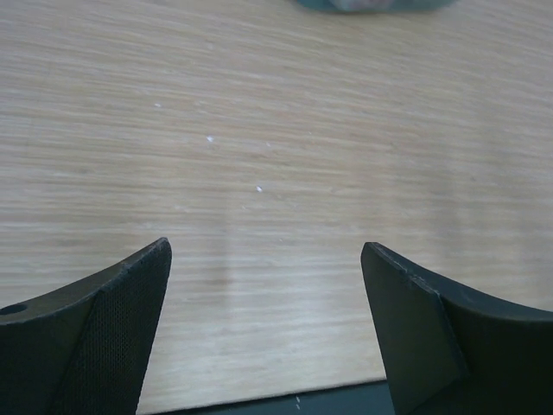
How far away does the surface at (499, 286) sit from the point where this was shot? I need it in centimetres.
Roughly 46.0 cm.

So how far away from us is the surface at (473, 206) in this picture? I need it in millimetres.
472 mm.

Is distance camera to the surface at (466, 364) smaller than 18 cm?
Yep.

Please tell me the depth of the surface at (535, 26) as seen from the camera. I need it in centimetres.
Depth: 60.2 cm.

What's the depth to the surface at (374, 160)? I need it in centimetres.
That's 43.1 cm.

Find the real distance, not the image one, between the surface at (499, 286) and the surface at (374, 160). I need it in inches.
The distance is about 9.8 in.

